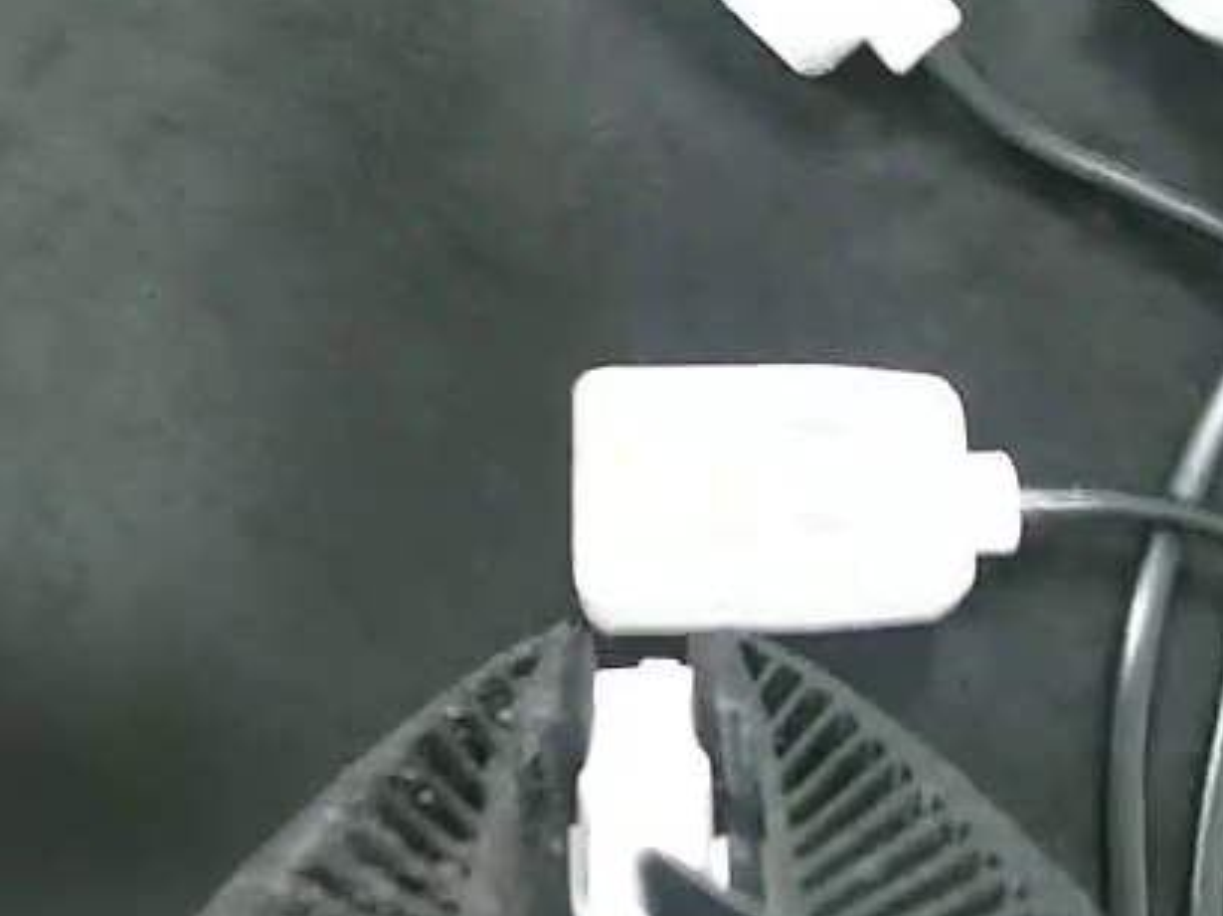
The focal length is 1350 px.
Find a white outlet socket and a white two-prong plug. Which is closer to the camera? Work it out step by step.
White outlet socket: pixel (768, 499), depth ≈ 16.5 cm
White two-prong plug: pixel (639, 807), depth ≈ 11.8 cm
Comparison: 11.8 < 16.5
Answer: white two-prong plug
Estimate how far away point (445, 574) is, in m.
0.18
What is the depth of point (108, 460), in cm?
18.2
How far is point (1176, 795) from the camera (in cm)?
18.4
